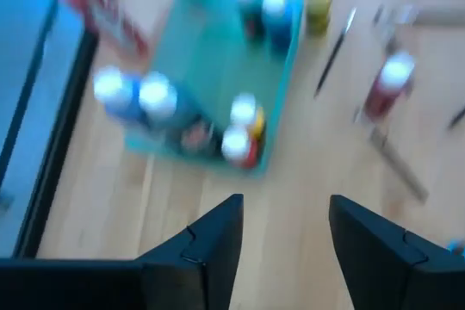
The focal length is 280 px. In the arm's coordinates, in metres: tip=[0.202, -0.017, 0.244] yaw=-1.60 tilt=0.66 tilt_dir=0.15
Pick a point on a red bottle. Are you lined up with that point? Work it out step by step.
Red bottle: at (392, 82)
Spot straight below the gripper: (298, 232)
Offset right in the picture ≈ 0.103 m
Offset up in the picture ≈ 0.143 m
Picture right, in the arm's axes = (cos(yaw), sin(yaw)) = (cos(-1.60), sin(-1.60)) = (-0.029, -1.000)
Picture up, in the arm's axes = (-sin(yaw), cos(yaw)) = (1.000, -0.029)
Move = offset right × picture right + offset up × picture up = 0.103 × (-0.029, -1.000) + 0.143 × (1.000, -0.029) = (0.140, -0.107) m
New position = tip + move = (0.202, -0.017) + (0.140, -0.107) = (0.342, -0.124) m
Length of the move = √(0.140² + (-0.107)²) = 0.176 m
Lined up (within 0.02 m)? 0.176 ≥ 0.02, so no
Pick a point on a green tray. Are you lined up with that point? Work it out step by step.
Green tray: at (224, 67)
Spot straight below the gripper: (298, 232)
Offset right in the picture ≈ -0.103 m
Offset up in the picture ≈ 0.248 m
Picture right, in the arm's axes = (cos(yaw), sin(yaw)) = (cos(-1.60), sin(-1.60)) = (-0.029, -1.000)
Picture up, in the arm's axes = (-sin(yaw), cos(yaw)) = (1.000, -0.029)
Move = offset right × picture right + offset up × picture up = -0.103 × (-0.029, -1.000) + 0.248 × (1.000, -0.029) = (0.251, 0.096) m
New position = tip + move = (0.202, -0.017) + (0.251, 0.096) = (0.453, 0.079) m
Length of the move = √(0.251² + 0.096²) = 0.269 m
Lined up (within 0.02 m)? 0.269 ≥ 0.02, so no
